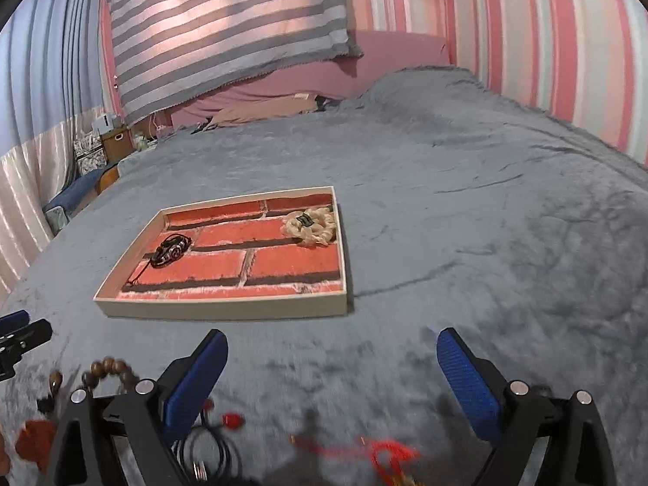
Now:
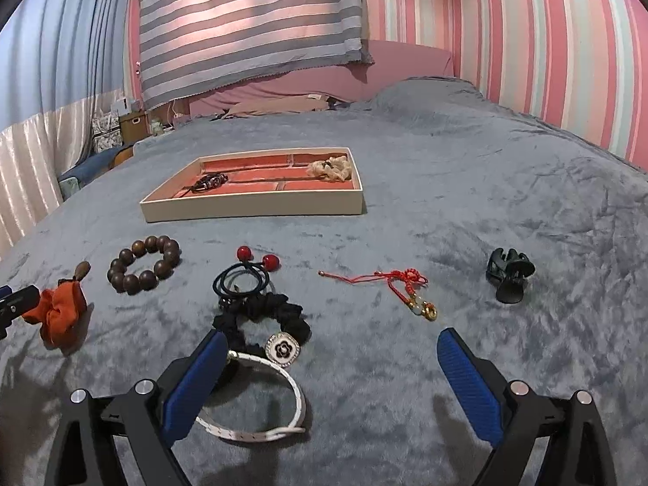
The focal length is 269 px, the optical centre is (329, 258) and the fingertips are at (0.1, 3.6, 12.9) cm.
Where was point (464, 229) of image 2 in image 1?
[478, 336]
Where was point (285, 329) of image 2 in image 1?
out of view
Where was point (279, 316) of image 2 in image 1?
out of view
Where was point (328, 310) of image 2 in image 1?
out of view
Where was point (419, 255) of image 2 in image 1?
[416, 401]
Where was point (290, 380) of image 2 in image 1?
out of view
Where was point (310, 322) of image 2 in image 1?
out of view
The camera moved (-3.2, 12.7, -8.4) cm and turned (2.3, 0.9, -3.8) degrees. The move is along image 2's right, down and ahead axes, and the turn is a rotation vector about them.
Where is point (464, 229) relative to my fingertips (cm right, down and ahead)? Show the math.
Match in image 1: (478, 336)
Lens distortion: too large to triangulate
Estimated depth ≈ 29.9 cm
Right of the camera ≈ 16.5 cm
Down from the camera ≈ -3.5 cm
From the fingertips = (right, down, depth) - fingertips = (16.5, -3.5, 29.9) - (0.1, 3.6, 12.9) = (16.4, -7.1, 17.0) cm
Between the fingers? no
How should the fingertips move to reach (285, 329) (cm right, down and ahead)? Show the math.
Match in image 1: out of view, so can't triangulate
Estimated depth ≈ 18.4 cm
Right of the camera ≈ -3.1 cm
Down from the camera ≈ 5.0 cm
From the fingertips = (right, down, depth) - fingertips = (-3.1, 5.0, 18.4) - (0.1, 3.6, 12.9) = (-3.2, 1.4, 5.5) cm
Between the fingers? no
